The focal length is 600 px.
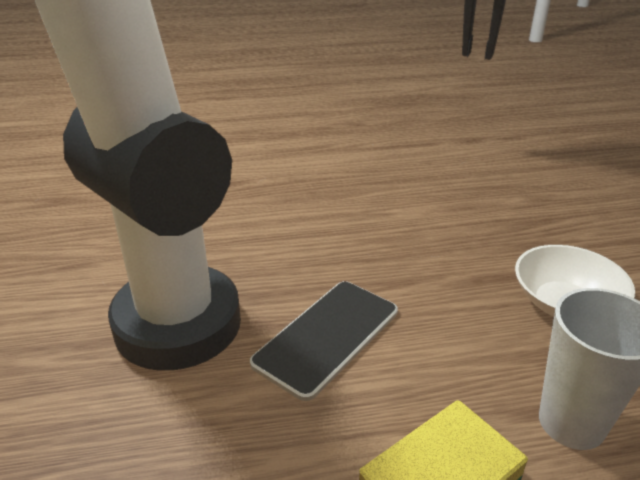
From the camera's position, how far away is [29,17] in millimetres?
1491

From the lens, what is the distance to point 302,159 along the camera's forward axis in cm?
86.0

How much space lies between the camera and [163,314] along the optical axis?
1.700ft

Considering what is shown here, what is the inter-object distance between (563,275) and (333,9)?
1149 millimetres

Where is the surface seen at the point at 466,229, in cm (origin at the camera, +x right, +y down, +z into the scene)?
(17.5, -1.3, 71.1)

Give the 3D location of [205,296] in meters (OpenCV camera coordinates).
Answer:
(-0.103, 0.051, 0.537)

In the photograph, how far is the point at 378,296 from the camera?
0.598 meters

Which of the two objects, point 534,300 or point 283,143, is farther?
point 283,143

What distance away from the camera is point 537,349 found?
54.9cm

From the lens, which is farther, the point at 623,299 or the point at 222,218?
the point at 222,218

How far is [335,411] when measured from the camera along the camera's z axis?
491 millimetres

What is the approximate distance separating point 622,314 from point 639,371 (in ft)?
0.190

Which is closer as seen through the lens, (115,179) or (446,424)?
(115,179)

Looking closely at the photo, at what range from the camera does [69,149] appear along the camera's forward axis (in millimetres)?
461

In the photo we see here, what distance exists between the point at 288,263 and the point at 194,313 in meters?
0.153

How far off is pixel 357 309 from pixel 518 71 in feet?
2.588

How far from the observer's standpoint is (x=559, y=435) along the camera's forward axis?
46.1cm
